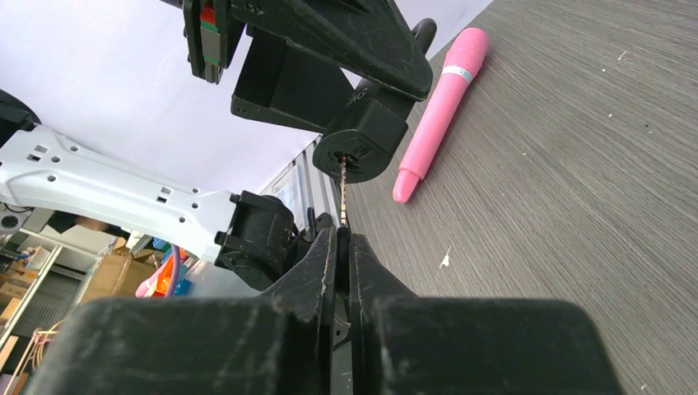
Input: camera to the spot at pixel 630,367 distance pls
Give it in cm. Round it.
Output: About 21 centimetres
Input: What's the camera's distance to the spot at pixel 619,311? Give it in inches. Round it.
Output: About 9 inches
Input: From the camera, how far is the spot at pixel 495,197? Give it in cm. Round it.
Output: About 34 centimetres
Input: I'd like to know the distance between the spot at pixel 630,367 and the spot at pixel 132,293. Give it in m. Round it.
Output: About 3.00 metres
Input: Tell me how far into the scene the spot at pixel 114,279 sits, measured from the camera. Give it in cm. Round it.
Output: About 256 centimetres
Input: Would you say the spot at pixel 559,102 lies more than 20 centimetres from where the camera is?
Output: Yes
